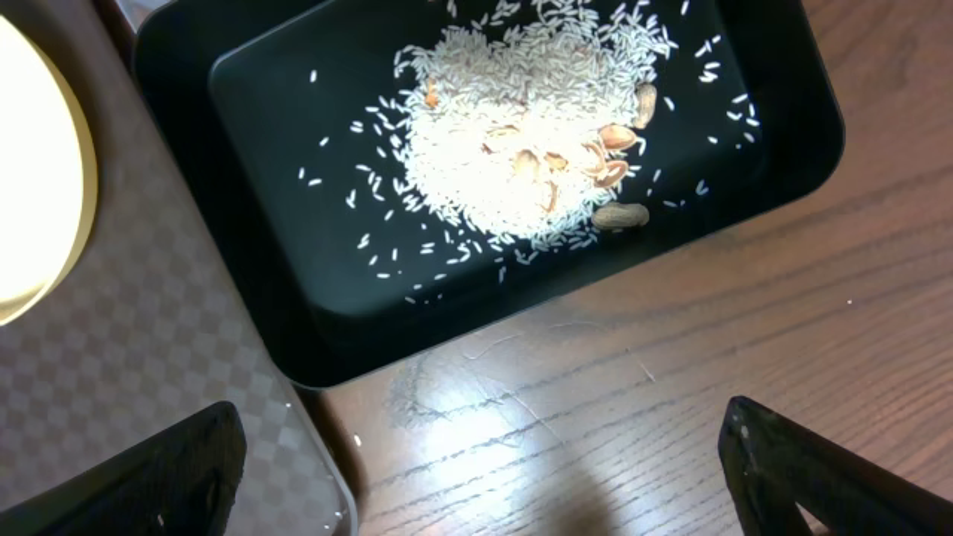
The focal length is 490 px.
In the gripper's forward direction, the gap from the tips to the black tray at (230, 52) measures 20 centimetres.
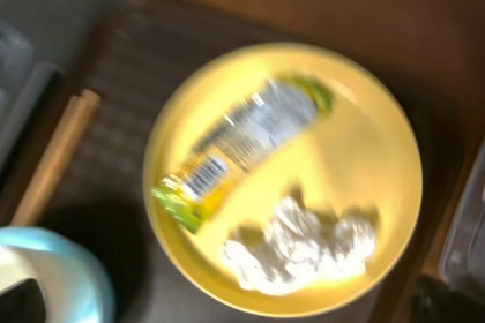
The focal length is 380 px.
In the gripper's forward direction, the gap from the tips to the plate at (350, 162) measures 17 centimetres.
